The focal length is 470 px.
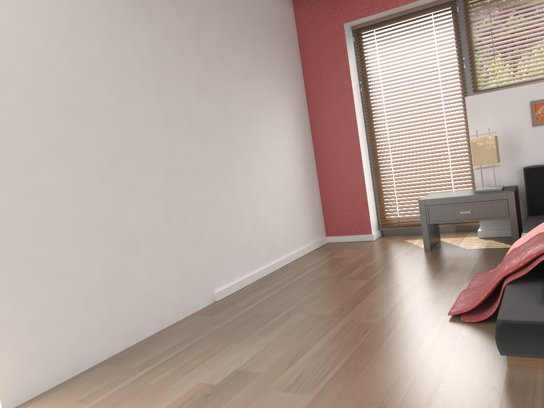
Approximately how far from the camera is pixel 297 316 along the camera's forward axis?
2706 millimetres

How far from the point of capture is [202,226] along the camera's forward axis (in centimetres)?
325

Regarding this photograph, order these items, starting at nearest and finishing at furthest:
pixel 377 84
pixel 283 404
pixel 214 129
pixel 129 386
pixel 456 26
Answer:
pixel 283 404 < pixel 129 386 < pixel 214 129 < pixel 456 26 < pixel 377 84

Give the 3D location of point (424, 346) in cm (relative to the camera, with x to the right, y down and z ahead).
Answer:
(67, 62, 206)

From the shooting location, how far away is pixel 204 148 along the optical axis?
3.34 m

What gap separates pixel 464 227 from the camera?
439 cm

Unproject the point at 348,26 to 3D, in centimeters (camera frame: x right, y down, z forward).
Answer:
(75, -173, 459)

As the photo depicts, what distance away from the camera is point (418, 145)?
4.52m

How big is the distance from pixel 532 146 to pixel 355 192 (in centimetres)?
159

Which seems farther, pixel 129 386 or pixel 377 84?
pixel 377 84

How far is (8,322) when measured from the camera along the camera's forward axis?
208cm

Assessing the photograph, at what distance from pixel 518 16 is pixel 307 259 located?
8.85 ft

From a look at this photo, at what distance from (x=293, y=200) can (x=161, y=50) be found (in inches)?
73.9

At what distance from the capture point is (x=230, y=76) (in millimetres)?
3685

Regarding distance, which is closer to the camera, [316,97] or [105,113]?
[105,113]

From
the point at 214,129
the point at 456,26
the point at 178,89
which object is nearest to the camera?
the point at 178,89

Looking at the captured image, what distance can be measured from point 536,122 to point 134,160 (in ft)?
10.0

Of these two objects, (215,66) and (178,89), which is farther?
(215,66)

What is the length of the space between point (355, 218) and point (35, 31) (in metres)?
3.27

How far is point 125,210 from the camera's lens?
8.81 ft

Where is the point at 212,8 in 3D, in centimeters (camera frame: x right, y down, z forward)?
(-45, -148, 357)

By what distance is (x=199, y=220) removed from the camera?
3.23 m

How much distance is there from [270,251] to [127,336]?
1595mm
